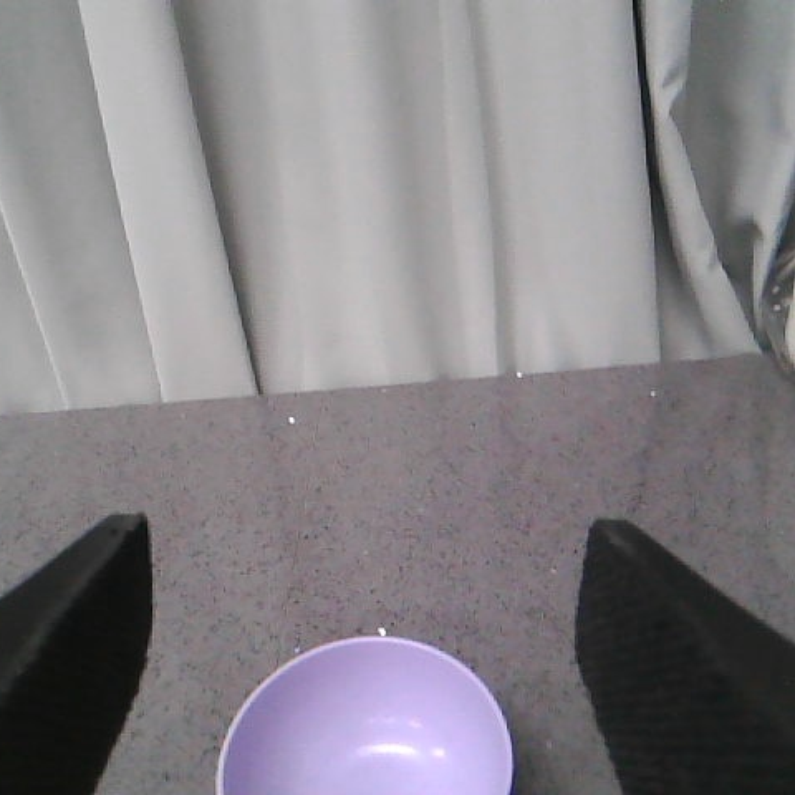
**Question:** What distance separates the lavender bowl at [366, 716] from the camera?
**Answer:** 42.6 cm from the camera.

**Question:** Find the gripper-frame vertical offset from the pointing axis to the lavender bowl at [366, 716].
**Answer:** It's 25.1 cm down.

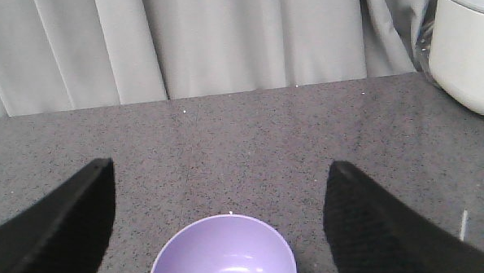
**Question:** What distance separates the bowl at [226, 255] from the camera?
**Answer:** 41.8 cm from the camera.

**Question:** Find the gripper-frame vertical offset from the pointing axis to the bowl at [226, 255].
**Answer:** It's 24.2 cm down.

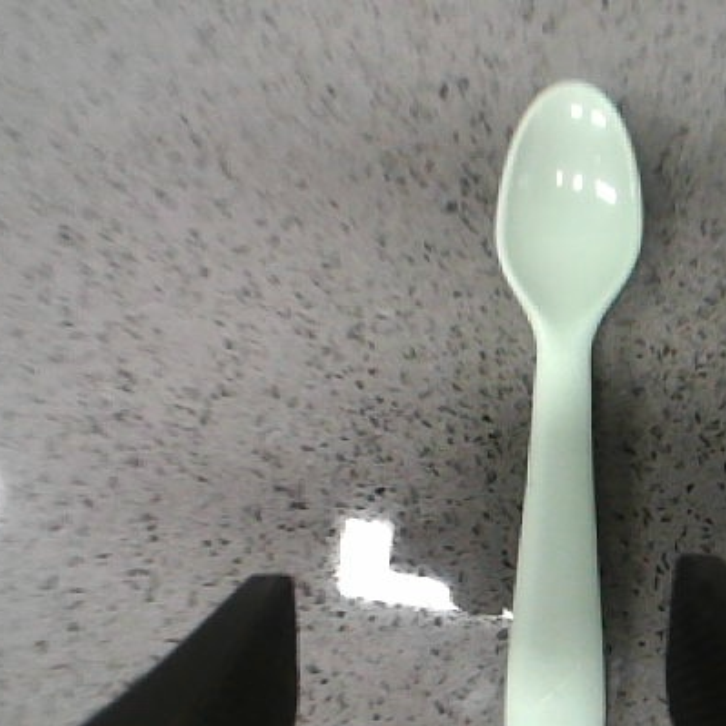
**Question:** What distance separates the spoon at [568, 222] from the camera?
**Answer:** 19.7 cm from the camera.

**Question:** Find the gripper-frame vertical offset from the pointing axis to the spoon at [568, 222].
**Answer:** It's 3.5 cm up.

